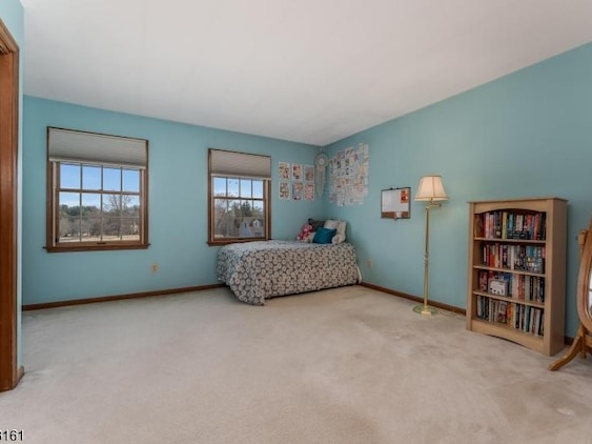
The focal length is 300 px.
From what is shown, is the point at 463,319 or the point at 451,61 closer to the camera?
the point at 451,61

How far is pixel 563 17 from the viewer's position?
2.02 m

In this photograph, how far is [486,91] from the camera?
303 cm

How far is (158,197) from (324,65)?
9.37 ft

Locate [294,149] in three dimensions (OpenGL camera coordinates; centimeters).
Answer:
(-1, 127, -532)

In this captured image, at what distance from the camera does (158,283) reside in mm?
4234

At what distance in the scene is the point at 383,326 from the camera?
2891 mm

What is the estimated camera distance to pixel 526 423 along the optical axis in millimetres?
1494

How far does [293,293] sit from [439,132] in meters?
2.74

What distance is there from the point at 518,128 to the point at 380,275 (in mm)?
2438

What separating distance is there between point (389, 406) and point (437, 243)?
2325 mm

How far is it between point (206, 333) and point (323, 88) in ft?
8.89

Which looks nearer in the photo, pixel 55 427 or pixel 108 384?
pixel 55 427

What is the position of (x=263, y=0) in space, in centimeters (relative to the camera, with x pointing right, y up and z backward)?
(-21, 142, -193)

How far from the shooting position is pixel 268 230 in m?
5.08

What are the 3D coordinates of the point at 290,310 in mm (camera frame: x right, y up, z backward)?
(-55, -1017, -3445)

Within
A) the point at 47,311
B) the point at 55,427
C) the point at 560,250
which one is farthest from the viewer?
the point at 47,311

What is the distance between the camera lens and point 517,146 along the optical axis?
279 cm

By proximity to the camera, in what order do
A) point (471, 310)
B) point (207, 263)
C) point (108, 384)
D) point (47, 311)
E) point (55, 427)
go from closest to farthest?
point (55, 427) → point (108, 384) → point (471, 310) → point (47, 311) → point (207, 263)

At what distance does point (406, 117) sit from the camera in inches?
155

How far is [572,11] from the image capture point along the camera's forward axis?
1.95 m

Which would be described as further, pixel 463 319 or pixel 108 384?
pixel 463 319

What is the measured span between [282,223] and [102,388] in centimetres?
360
